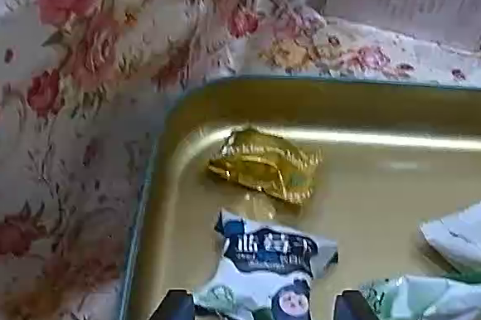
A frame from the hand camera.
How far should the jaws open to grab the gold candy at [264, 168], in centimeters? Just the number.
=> 2.7
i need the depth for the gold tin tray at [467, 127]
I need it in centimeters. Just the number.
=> 30.1
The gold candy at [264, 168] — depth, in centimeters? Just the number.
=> 27.3
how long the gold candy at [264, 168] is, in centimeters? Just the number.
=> 4.6
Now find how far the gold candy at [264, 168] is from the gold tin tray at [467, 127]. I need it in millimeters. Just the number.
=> 108
